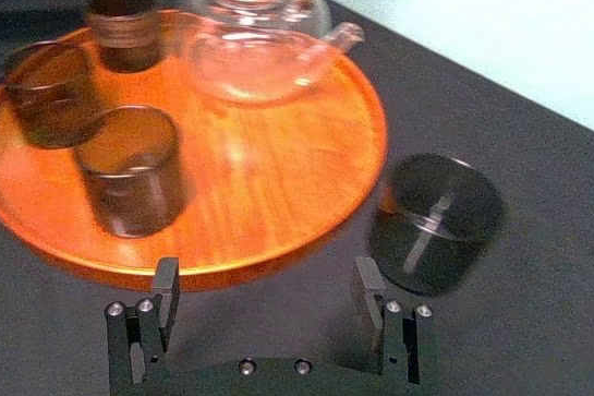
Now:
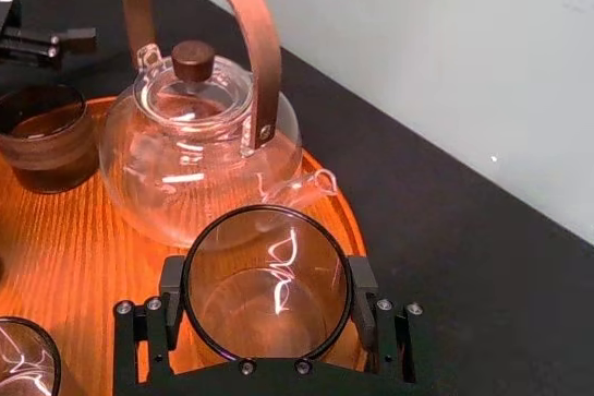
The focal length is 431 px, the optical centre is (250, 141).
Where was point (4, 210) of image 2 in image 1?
[91, 82]
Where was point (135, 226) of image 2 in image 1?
[201, 86]
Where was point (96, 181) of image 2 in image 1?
[165, 64]
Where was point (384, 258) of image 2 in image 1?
[392, 118]
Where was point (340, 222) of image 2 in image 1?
[358, 94]
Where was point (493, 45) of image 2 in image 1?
out of view
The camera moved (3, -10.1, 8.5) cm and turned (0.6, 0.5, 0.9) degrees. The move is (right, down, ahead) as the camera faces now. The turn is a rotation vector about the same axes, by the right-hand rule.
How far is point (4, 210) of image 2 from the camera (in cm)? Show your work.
In image 1: (91, 82)
Lens distortion: small
Without the rotation = (91, 82) rotated by (-0.6, -0.5, -0.9) degrees = (86, 89)
Disparity in y = 89 − 210 = -121 px
Pixels from centre = 89 − 141 = -52 px
Depth = (focal length × move down − pixels from centre × move ahead) ÷ disparity = (431 × (-10.1) − (-52) × 8.5) ÷ (-121) = (-4353.1 − (-442)) ÷ (-121) = -3911.1 ÷ (-121) = 32.3 cm
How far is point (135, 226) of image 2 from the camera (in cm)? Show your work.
In image 1: (201, 86)
Lens distortion: small
Without the rotation = (201, 86) rotated by (-0.6, -0.5, -0.9) degrees = (196, 91)
Disparity in y = 91 − 226 = -135 px
Pixels from centre = 91 − 141 = -50 px
Depth = (focal length × move down − pixels from centre × move ahead) ÷ disparity = (431 × (-10.1) − (-50) × 8.5) ÷ (-135) = (-4353.1 − (-425)) ÷ (-135) = -3928.1 ÷ (-135) = 29.1 cm
